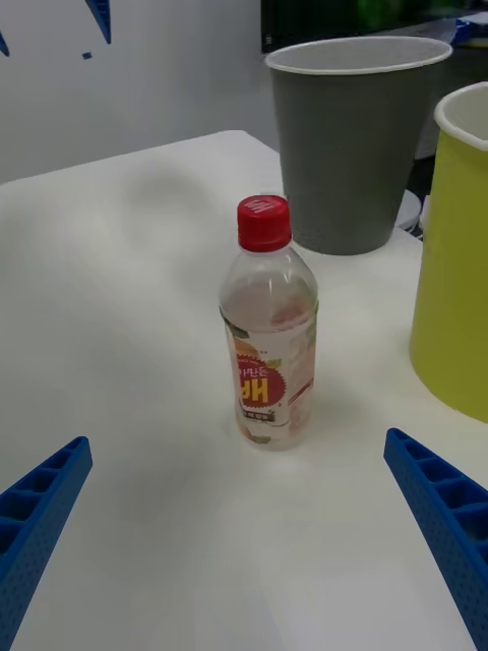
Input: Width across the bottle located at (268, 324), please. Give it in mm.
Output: Roughly 62mm.
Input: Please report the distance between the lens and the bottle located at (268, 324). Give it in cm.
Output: Roughly 25.0cm.
